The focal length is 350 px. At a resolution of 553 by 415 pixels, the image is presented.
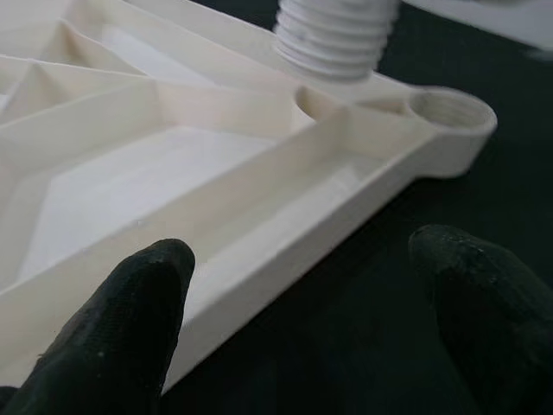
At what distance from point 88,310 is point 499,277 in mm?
79

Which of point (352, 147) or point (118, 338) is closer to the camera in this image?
point (118, 338)

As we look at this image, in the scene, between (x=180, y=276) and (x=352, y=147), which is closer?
(x=180, y=276)

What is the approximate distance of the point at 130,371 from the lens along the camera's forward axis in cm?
6.1

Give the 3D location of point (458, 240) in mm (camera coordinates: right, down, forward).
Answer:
(43, 7, 82)

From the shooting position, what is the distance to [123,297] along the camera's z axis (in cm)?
6.7

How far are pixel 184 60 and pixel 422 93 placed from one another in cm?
20.4

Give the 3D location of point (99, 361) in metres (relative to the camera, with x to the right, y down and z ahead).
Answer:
(-0.029, 0.025, 0.057)

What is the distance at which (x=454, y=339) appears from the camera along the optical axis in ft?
0.26

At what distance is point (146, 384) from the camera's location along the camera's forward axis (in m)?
0.06

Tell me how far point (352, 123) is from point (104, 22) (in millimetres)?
309

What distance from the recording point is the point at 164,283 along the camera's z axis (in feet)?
0.25

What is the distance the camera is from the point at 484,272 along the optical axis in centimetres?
7.0

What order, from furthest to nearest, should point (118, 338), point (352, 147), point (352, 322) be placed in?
point (352, 147)
point (352, 322)
point (118, 338)

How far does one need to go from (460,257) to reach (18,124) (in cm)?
24.3

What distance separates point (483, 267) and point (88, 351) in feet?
0.25

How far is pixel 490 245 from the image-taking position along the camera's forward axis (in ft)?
0.25

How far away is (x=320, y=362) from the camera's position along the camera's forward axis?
156 millimetres

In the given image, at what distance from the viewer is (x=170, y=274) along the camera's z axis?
8.0cm

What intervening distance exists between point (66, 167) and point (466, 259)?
0.24 metres

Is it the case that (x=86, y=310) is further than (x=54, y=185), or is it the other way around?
(x=54, y=185)

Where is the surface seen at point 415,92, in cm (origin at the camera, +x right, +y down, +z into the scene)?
(9.0, -7.7, 22.8)

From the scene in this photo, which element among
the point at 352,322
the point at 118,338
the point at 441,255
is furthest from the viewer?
the point at 352,322
